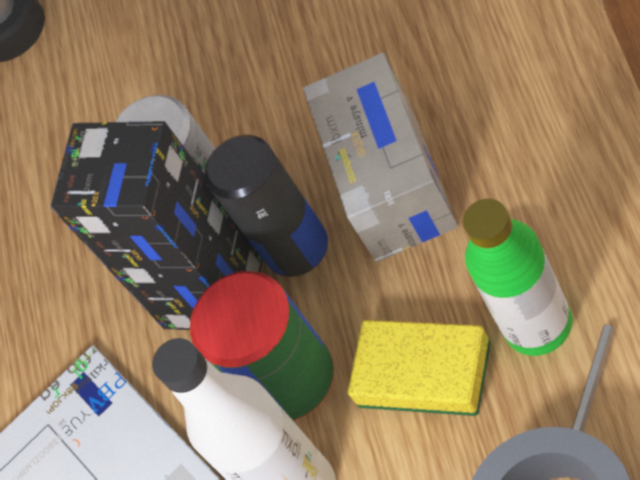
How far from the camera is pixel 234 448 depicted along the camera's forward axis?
112.0cm

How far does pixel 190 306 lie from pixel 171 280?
1.75 inches

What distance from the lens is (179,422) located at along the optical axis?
4.309ft

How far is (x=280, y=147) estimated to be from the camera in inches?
55.26

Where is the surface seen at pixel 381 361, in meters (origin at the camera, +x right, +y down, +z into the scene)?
(0.044, 0.088, 1.252)

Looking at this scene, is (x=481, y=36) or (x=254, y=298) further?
(x=481, y=36)

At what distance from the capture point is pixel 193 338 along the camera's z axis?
1.215m

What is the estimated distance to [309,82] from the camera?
56.11 inches

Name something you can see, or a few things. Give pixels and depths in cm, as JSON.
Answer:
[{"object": "can", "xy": [266, 205], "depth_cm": 124.9}, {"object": "box", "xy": [379, 158], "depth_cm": 127.9}]

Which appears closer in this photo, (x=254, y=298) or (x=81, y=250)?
(x=254, y=298)

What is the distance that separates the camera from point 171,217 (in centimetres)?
120.3

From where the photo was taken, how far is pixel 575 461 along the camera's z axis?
1.156 m

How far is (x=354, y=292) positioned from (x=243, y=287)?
0.417 ft

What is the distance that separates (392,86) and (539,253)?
0.709ft

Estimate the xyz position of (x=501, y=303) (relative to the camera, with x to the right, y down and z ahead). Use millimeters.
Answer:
(123, 43, 1175)

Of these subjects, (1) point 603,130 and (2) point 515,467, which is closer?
(2) point 515,467

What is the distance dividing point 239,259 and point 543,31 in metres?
0.305

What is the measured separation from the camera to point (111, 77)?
1.496m
